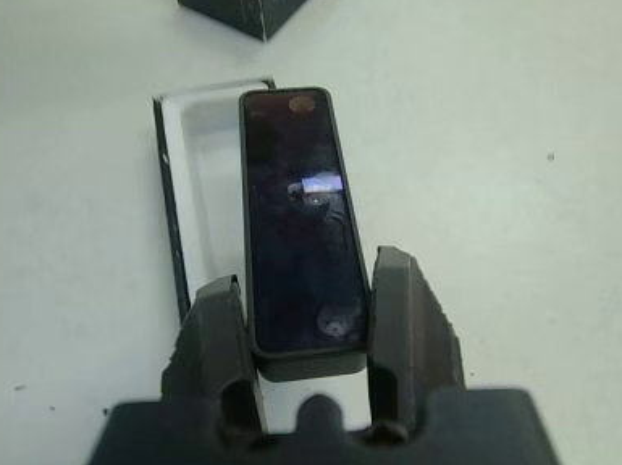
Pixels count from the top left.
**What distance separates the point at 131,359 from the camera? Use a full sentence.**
The point at 131,359 is at a depth of 16.4 cm.

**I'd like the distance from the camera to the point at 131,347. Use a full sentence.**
In camera coordinates, the point at 131,347 has a depth of 16.6 cm.

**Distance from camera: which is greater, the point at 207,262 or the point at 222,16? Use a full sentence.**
Ranking the point at 207,262 and the point at 222,16 by depth, the farther comes out as the point at 222,16.

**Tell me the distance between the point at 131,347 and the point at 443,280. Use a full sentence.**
A straight line from the point at 131,347 to the point at 443,280 would be 11.5 cm long.

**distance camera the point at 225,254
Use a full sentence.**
The z-distance from the camera to the point at 225,254 is 18.1 cm.

